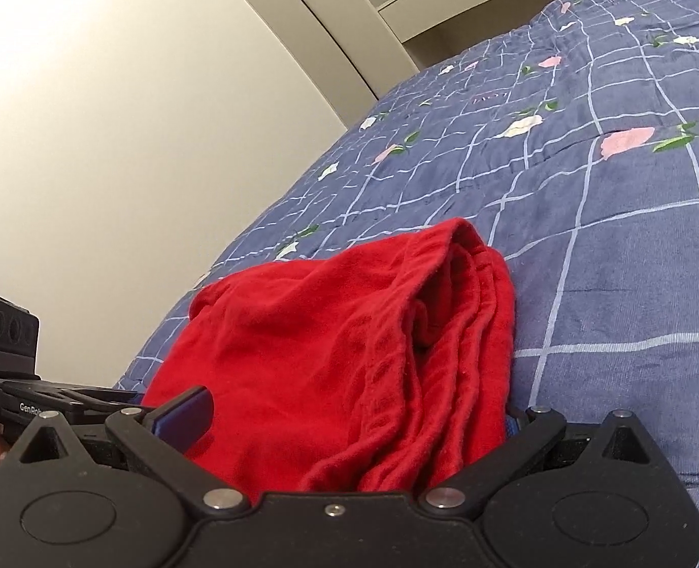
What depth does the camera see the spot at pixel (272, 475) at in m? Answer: 0.129 m
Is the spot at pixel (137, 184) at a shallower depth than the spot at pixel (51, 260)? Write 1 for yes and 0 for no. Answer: 0
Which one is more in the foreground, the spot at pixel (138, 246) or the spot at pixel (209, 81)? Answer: the spot at pixel (138, 246)
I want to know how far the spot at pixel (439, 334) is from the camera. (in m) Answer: 0.127 m
